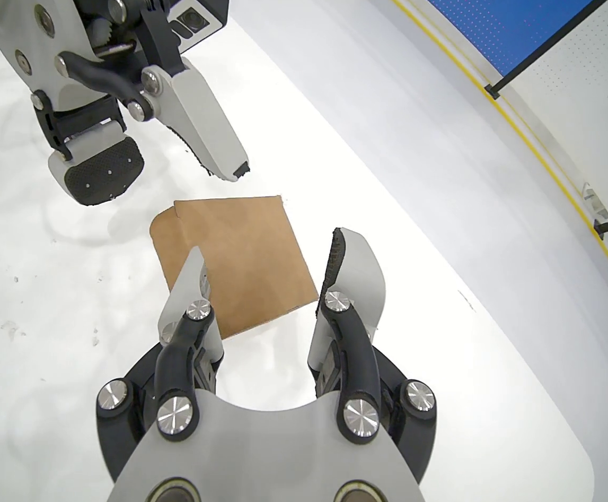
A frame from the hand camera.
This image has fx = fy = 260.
Can you tell how far the point at (393, 386) is from the camera?
=> 7.4 centimeters
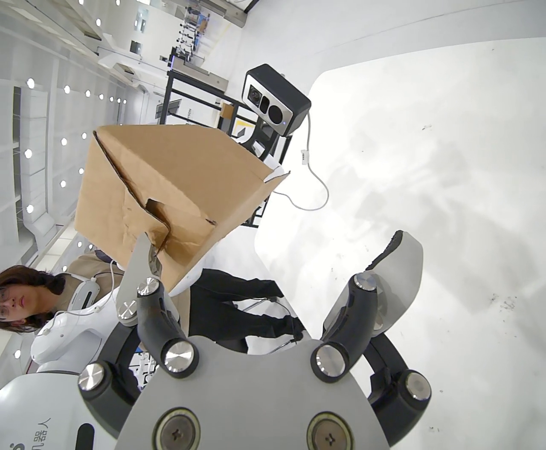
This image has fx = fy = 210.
Can you tell how far the carton at (170, 187) is from the camera?
=> 11.9 centimeters
